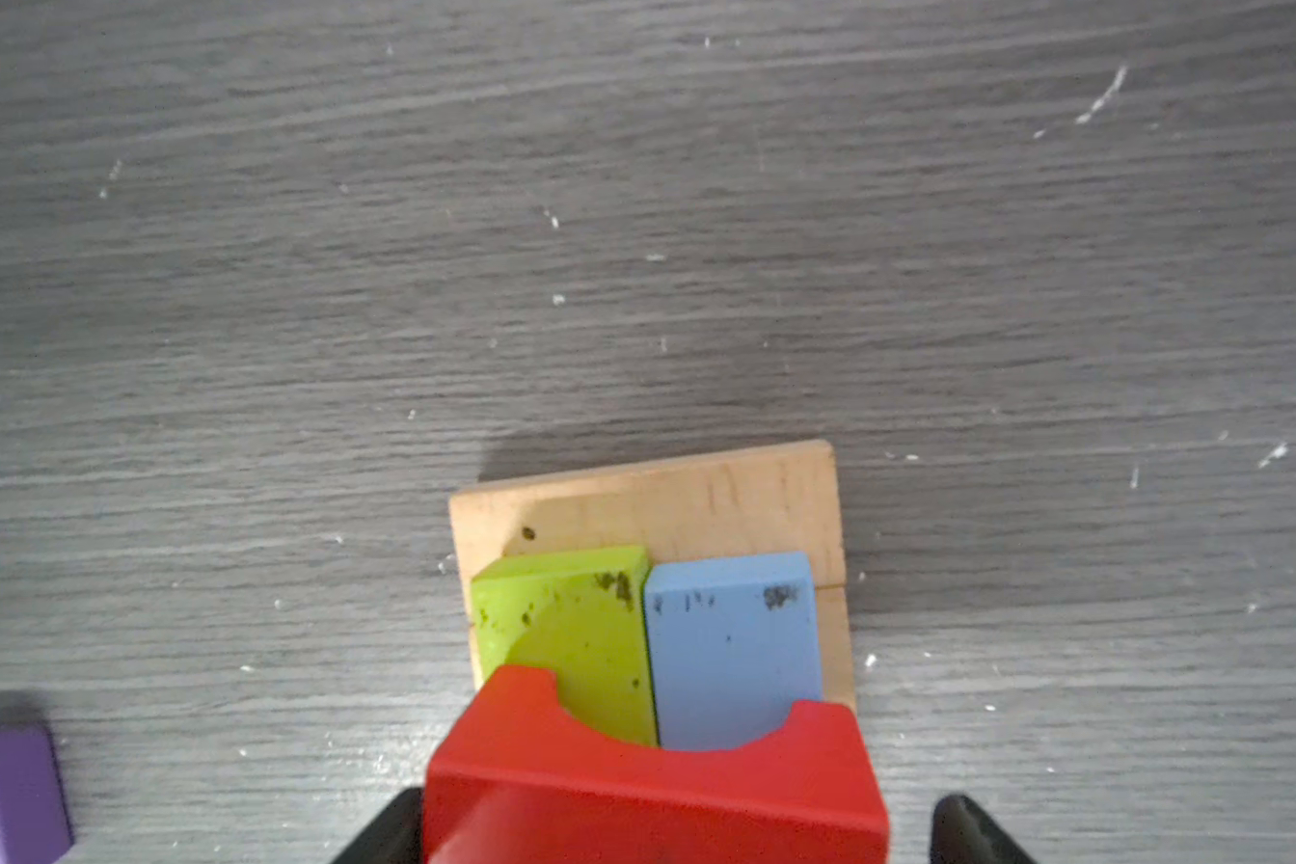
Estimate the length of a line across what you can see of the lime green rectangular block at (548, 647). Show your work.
Physical size ≈ 3.0 cm
Edges: (474, 650), (647, 645)
Size in the image = √((647 − 474)² + (650 − 645)²) = 173 px
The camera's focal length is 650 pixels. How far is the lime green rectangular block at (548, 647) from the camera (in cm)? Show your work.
Depth = focal length × physical size / size in the image = 650 × 3.0 / 173 = 11.3 cm
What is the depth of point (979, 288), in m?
0.12
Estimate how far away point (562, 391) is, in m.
0.14
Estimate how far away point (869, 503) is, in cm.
13.3
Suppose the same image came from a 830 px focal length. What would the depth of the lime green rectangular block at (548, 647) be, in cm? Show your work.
Depth = focal length × physical size / size in the image = 830 × 3.0 / 173 = 14.4 cm
